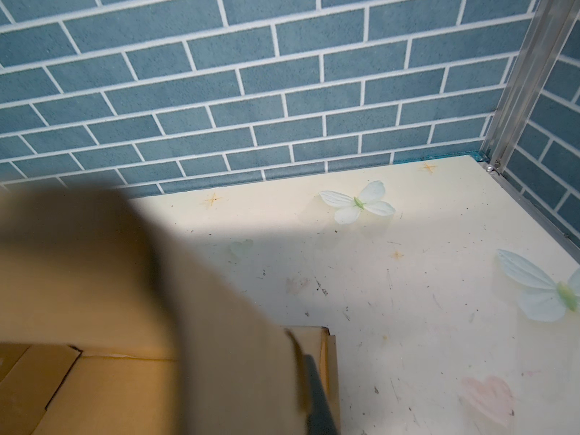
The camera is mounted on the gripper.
point column 128, row 34 z distance from camera (m) = 0.353
distance camera to point column 197, row 123 (m) = 0.431
point column 132, row 112 depth estimate (m) = 0.421
point column 304, row 139 depth estimate (m) = 0.448
